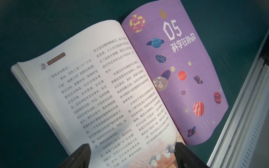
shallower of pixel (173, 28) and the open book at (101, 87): open book at (101, 87)
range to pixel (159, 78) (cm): 16.1
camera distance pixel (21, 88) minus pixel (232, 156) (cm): -11.7
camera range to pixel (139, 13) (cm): 15.5
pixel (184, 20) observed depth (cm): 17.8
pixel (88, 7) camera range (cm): 16.2
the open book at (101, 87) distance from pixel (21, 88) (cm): 10.6
